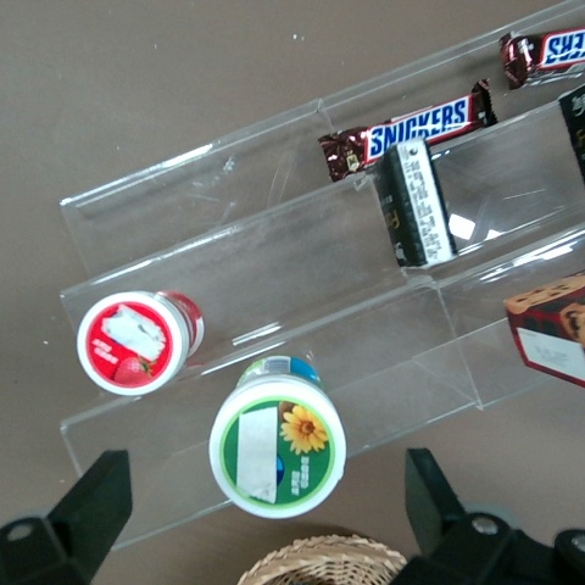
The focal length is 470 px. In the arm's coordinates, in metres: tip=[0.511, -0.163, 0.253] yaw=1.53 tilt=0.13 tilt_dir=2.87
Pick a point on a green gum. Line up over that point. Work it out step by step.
Green gum: at (276, 445)
Where the gripper would land: (272, 429)
Gap right in the picture ~ 0.001 m
Gap up in the picture ~ -0.006 m
Picture right, in the arm's axes = (cos(yaw), sin(yaw)) = (cos(1.53), sin(1.53)) = (0.041, 0.999)
Picture up, in the arm's axes = (-sin(yaw), cos(yaw)) = (-0.999, 0.041)
Move = gap right * picture right + gap up * picture up = 0.001 * (0.041, 0.999) + (-0.006) * (-0.999, 0.041) = (0.006, 0.001) m
New position = tip + move = (0.511, -0.163) + (0.006, 0.001) = (0.517, -0.162) m
Length of the move = sqrt(0.006**2 + 0.001**2) = 0.006 m
Lined up before the move (within 0.02 m)? 0.006 < 0.02, so yes
